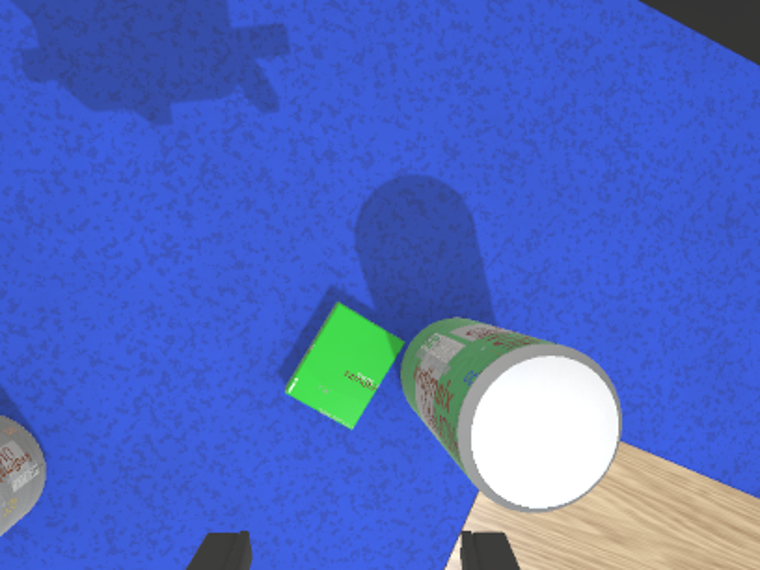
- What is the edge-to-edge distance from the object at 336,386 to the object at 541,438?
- 0.005 m
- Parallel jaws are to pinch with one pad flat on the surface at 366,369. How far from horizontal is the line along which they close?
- 90 deg
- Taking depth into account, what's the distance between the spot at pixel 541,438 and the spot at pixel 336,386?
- 0.127 m
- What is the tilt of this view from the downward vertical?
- 9 deg
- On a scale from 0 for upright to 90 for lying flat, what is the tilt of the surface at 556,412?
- 90 deg
